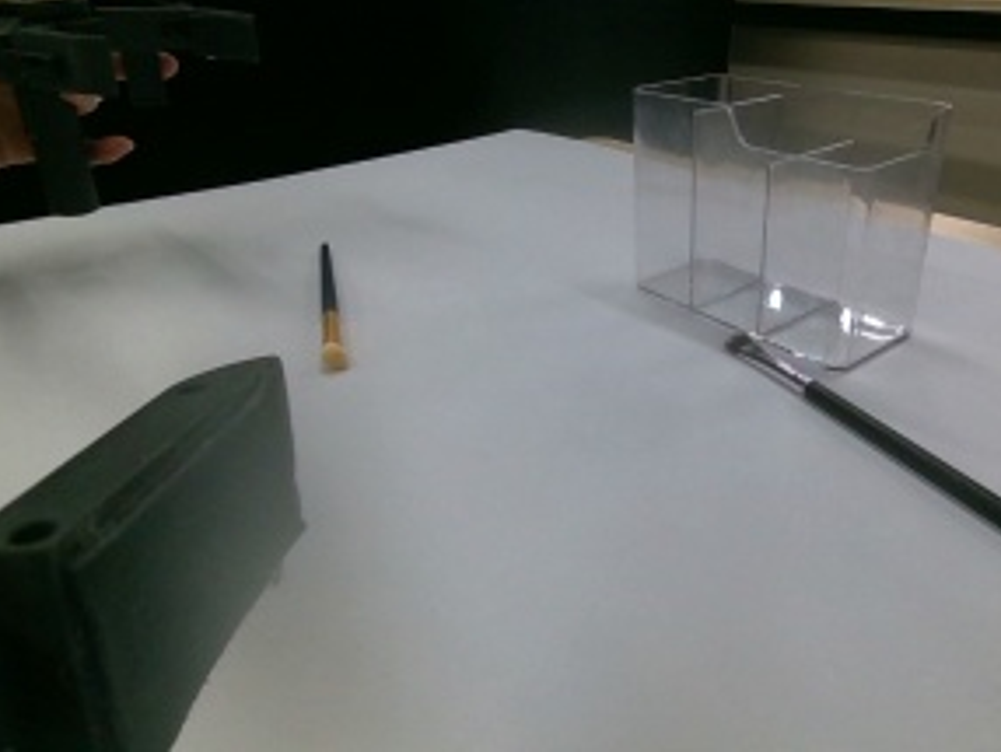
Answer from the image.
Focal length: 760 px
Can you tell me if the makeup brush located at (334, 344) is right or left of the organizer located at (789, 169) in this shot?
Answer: left
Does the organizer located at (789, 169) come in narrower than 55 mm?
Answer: no
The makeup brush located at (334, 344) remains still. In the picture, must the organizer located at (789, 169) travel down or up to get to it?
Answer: down
